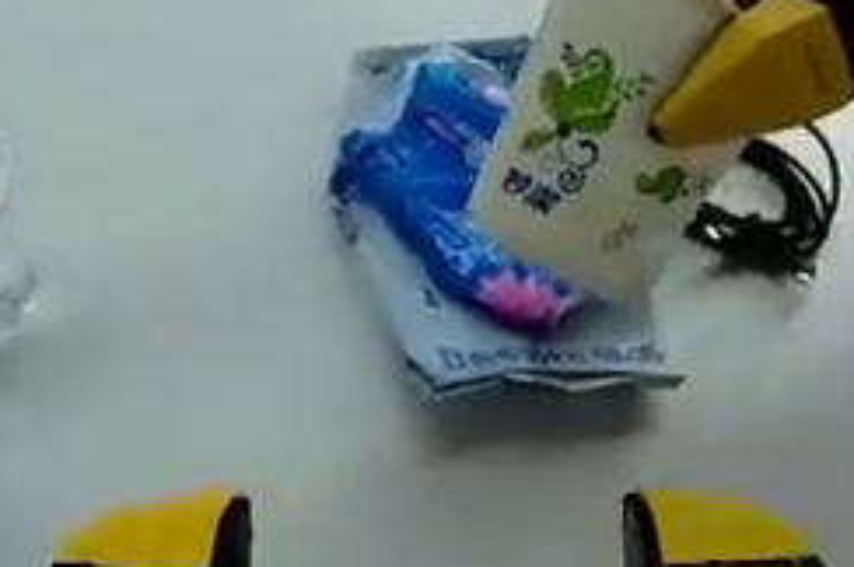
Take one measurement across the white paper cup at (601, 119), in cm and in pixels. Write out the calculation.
True size ≈ 5.7 cm
Endpoints: (517, 87), (726, 167)
Apparent size = √((726 - 517)² + (167 - 87)²) = 224 px
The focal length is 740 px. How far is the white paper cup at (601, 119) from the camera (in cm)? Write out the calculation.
Distance = focal length · true size / apparent size = 740 · 5.7 / 224 = 18.8 cm
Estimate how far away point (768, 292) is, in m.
0.32
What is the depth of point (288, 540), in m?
0.21
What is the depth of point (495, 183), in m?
0.19
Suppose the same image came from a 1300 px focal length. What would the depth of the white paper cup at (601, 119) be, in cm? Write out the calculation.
Distance = focal length · true size / apparent size = 1300 · 5.7 / 224 = 33.1 cm
